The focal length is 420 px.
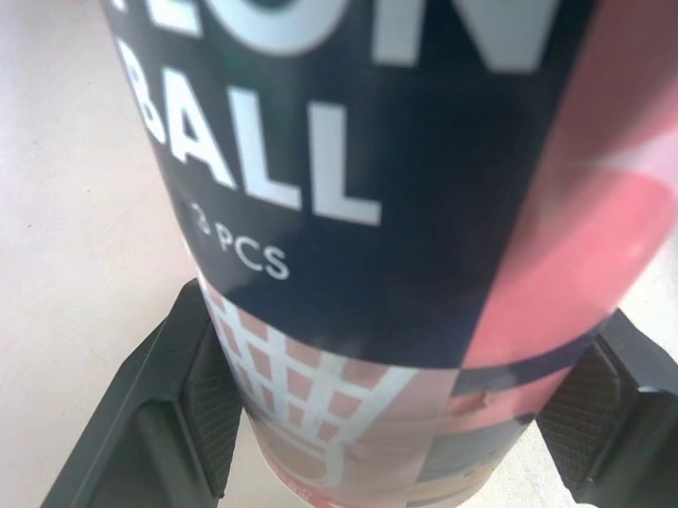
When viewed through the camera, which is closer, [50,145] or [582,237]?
[582,237]

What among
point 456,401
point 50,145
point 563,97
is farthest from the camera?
point 50,145

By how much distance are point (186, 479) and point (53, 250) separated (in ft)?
0.291

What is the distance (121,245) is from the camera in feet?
0.397

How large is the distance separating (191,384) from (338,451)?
0.077ft

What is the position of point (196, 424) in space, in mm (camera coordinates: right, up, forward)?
(-21, -25, 59)

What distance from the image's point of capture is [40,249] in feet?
0.385

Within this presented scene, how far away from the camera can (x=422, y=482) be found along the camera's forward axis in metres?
0.064

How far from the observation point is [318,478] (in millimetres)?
67

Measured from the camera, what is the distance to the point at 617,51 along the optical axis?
0.032 m

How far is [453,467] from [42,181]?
0.448 ft

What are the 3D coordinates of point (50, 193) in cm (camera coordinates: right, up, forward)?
(-8.8, 1.8, 12.5)

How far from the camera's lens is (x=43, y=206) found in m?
0.123

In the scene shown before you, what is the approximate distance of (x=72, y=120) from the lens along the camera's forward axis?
0.446 ft

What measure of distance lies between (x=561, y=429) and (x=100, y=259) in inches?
4.72

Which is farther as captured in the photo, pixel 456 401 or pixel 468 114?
pixel 456 401

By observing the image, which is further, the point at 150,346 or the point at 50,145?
the point at 50,145

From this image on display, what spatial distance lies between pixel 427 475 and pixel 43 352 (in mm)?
100

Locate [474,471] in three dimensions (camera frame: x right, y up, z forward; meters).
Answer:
(0.022, -0.035, 0.067)

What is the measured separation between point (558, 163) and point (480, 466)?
5.1cm

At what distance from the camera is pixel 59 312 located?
0.112 meters

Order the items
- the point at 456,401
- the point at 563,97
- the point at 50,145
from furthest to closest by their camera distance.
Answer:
the point at 50,145, the point at 456,401, the point at 563,97

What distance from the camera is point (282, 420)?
0.203 ft
